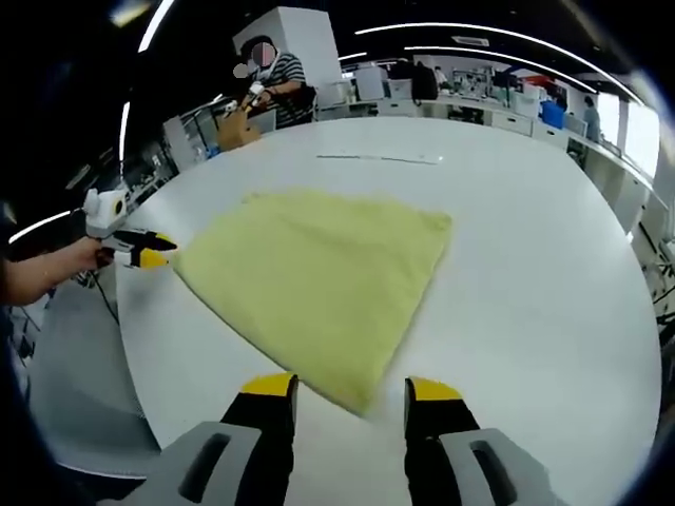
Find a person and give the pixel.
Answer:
(276, 79)

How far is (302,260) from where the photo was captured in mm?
223

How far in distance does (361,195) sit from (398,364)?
9.68 inches

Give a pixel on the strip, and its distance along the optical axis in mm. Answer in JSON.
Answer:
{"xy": [374, 157], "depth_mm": 425}

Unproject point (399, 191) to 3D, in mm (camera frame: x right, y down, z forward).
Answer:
(77, -118, 305)

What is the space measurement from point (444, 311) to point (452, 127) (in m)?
0.759

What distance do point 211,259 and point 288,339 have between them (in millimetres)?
186

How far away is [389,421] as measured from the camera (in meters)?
0.114

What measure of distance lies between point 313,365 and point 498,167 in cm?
46.3

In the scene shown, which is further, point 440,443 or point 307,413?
point 307,413

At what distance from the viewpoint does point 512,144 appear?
445mm

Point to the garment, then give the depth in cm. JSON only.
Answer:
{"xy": [316, 285], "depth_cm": 19.9}

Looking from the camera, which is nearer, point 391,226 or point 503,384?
point 503,384

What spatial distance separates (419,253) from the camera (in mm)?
199

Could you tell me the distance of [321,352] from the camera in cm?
15.5

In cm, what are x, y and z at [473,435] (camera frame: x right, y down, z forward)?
(4.1, 5.4, 5.0)

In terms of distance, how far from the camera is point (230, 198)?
0.428 m

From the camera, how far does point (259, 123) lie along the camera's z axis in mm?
1220

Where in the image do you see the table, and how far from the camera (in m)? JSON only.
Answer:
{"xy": [527, 295], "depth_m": 0.142}

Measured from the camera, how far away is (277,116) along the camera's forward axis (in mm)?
1202
